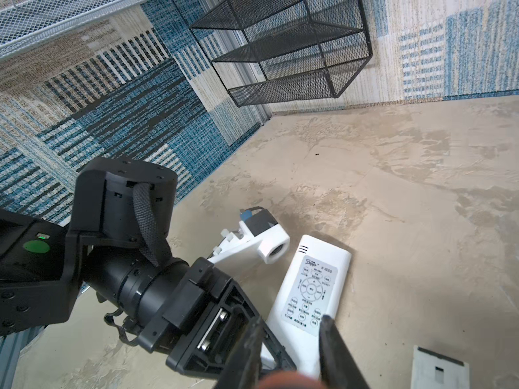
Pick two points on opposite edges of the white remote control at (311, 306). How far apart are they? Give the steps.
Physical span ≈ 5.4 cm
Edge pixels: (276, 297), (335, 313)
Apparent span = sqrt((335 - 276)^2 + (313 - 297)^2) = 61 px
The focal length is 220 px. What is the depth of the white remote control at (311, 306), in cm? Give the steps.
Depth = focal length * physical span / apparent span = 220 * 5.4 / 61 = 19.5 cm
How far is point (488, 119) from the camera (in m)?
0.293
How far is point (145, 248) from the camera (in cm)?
19.5
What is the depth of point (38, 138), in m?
0.430
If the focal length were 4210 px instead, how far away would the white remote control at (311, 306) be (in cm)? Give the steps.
Depth = focal length * physical span / apparent span = 4210 * 5.4 / 61 = 372.7 cm
